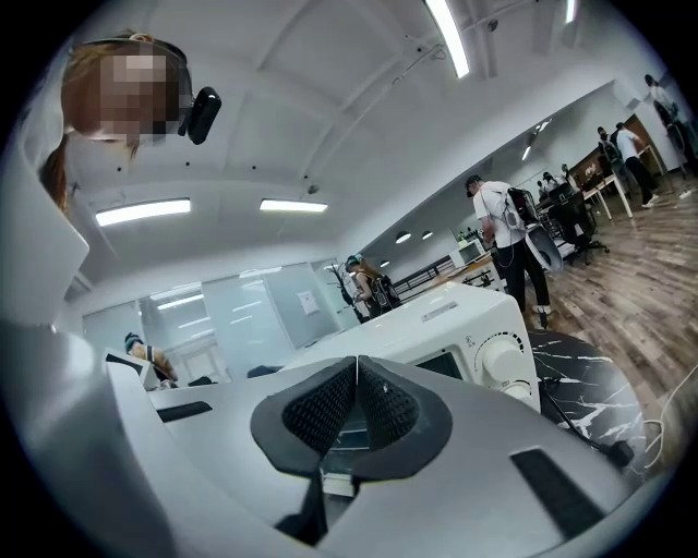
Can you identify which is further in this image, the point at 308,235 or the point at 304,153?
the point at 308,235

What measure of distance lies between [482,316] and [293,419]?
159 mm

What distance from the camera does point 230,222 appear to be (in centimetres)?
272.2

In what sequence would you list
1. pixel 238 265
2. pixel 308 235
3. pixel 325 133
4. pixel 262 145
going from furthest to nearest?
1. pixel 308 235
2. pixel 238 265
3. pixel 325 133
4. pixel 262 145

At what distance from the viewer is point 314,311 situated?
10.762ft

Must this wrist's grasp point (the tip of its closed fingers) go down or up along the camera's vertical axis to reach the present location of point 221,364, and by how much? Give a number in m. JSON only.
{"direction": "down", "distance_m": 1.245}

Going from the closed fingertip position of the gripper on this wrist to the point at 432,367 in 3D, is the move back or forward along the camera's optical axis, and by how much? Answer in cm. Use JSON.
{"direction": "forward", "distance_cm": 4.5}

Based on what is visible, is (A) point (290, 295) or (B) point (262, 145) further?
(A) point (290, 295)

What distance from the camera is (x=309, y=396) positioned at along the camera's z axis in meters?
0.065

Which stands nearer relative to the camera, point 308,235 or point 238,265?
point 238,265

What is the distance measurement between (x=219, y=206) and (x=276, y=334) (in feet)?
8.075

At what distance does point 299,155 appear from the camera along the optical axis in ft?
8.043

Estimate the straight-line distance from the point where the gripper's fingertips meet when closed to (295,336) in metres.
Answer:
3.074

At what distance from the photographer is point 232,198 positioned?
2.308 metres

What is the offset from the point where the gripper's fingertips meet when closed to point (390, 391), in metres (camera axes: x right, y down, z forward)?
(0.024, 0.004, -0.035)

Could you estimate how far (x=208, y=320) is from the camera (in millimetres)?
2006

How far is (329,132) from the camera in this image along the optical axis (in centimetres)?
224.9

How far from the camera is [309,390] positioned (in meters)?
0.066

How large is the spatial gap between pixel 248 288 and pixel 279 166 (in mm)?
2257

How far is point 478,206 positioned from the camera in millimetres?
1257

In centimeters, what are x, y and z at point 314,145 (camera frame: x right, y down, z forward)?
(-73.5, -232.6, 239.7)

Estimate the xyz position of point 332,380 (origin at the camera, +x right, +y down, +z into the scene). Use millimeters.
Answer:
(-13, 56, 80)

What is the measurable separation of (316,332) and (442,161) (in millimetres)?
3978

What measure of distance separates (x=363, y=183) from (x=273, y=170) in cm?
190.5

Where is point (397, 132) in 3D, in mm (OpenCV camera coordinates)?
(795, -2814, 2529)

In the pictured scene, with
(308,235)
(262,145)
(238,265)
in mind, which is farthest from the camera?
(308,235)

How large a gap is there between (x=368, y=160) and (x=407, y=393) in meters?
3.871
